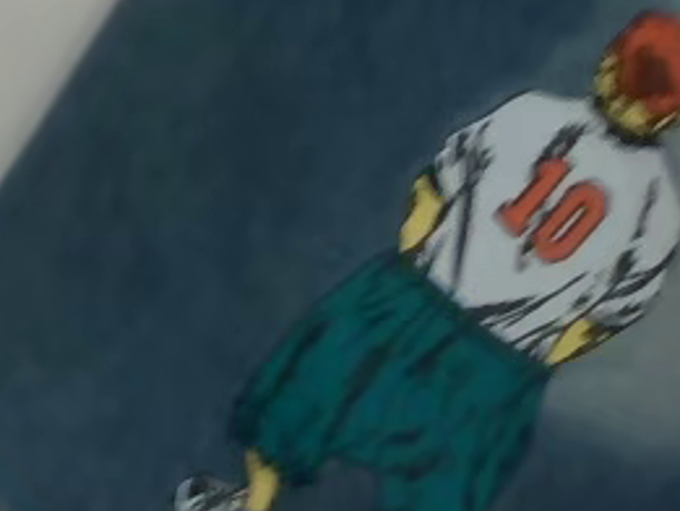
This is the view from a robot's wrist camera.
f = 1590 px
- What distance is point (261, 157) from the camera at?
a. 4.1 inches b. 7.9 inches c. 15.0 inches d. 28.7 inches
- c
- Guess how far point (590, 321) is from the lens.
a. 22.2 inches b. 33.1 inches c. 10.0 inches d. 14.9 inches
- d
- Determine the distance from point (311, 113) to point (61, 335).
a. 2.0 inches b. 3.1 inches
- b
